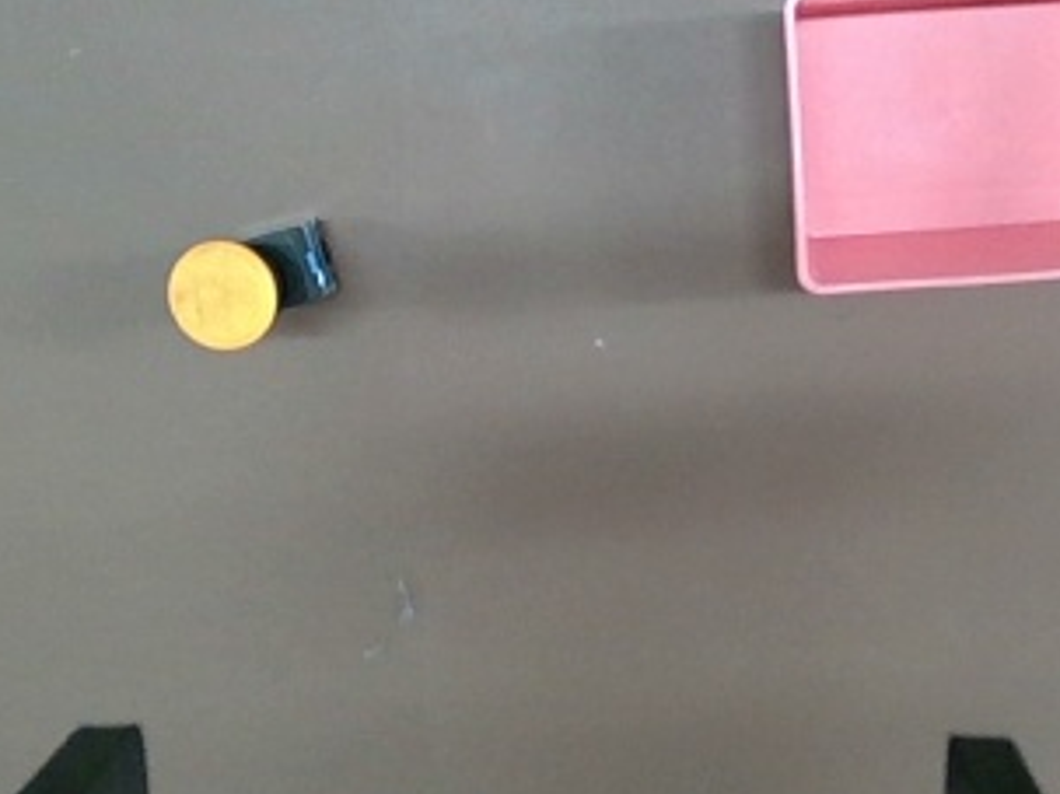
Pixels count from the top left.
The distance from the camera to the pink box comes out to 0.548 meters.
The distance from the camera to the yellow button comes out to 0.473 meters.
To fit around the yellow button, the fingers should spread 0.038 meters.
